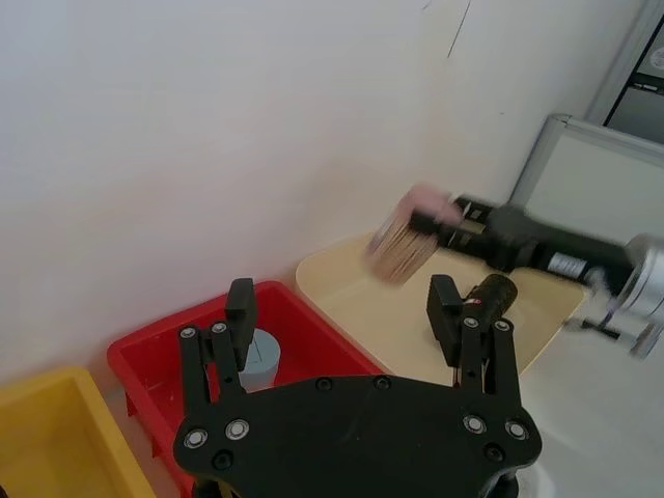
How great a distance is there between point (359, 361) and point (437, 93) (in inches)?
13.36

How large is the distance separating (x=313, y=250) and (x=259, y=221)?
4.04 inches

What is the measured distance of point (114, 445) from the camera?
10.56 inches

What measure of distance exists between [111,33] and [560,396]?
0.553 meters

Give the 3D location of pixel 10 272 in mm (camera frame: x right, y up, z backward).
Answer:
(-214, -12, -269)

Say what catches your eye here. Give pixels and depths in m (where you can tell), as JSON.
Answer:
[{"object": "bag", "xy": [398, 247]}, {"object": "black cylinder", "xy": [490, 296], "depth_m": 0.543}]

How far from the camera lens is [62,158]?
25.7cm

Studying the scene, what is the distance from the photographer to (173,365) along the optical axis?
391mm

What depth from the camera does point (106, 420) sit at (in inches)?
11.09

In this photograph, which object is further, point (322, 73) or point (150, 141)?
point (322, 73)

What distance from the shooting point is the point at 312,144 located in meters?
0.402

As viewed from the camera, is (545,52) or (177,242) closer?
(177,242)

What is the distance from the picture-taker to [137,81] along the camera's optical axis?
0.868 feet

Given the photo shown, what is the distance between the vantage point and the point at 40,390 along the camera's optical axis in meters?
0.298

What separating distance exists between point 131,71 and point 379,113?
0.857 ft

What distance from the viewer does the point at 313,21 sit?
1.090 ft

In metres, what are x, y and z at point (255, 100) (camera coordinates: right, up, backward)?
(-0.063, 0.125, -0.332)
